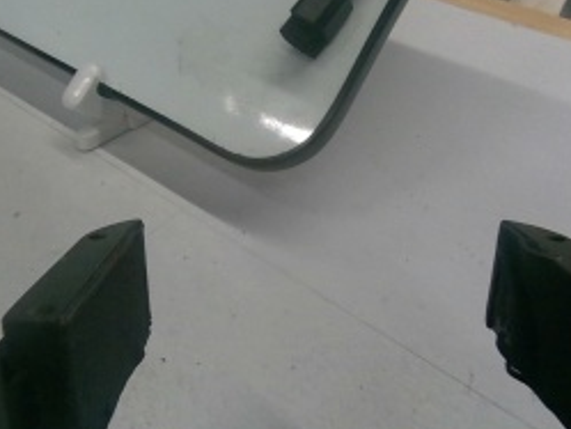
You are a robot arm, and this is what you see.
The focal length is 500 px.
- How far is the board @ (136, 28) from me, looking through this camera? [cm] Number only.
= 22.5
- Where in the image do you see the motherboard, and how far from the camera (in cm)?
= Motherboard not found.
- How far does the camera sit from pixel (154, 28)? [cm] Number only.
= 22.1
